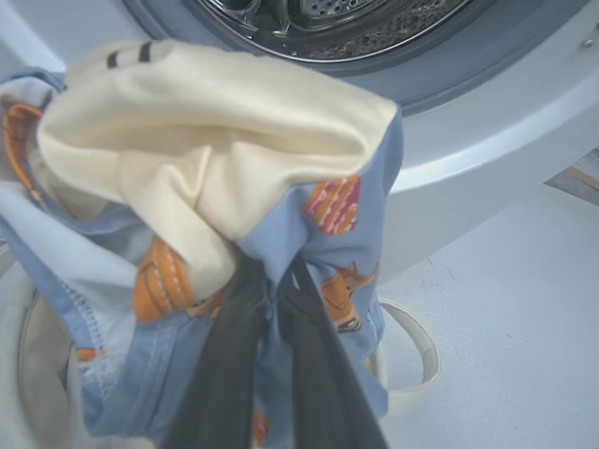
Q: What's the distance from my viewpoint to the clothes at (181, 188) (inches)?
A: Roughly 3.3 inches.
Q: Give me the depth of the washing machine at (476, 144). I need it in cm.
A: Roughly 30.0 centimeters.
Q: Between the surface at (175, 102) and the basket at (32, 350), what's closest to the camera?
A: The surface at (175, 102).
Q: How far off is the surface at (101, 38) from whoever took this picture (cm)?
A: Roughly 19.0 centimeters.
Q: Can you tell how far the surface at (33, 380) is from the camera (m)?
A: Roughly 0.194 meters.
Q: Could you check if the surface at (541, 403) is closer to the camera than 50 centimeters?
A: No.
